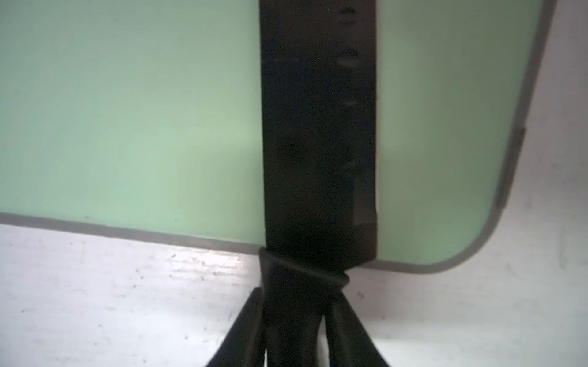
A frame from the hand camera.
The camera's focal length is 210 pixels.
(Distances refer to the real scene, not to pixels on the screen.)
Straight-line distance, pixel 272,135 to pixel 137,268: 7.7 centimeters.
Looking through the camera, pixel 272,135 is about 7.5 centimeters away.
Looking through the camera, pixel 213,185 is about 8.0 centimeters away.
In this image, the depth of pixel 245,306 is roughly 7.9 centimeters.
The camera sees pixel 478,104 at a depth of 7.7 centimeters.
The distance between the camera and pixel 96,116 comes out to 7.5 centimeters.
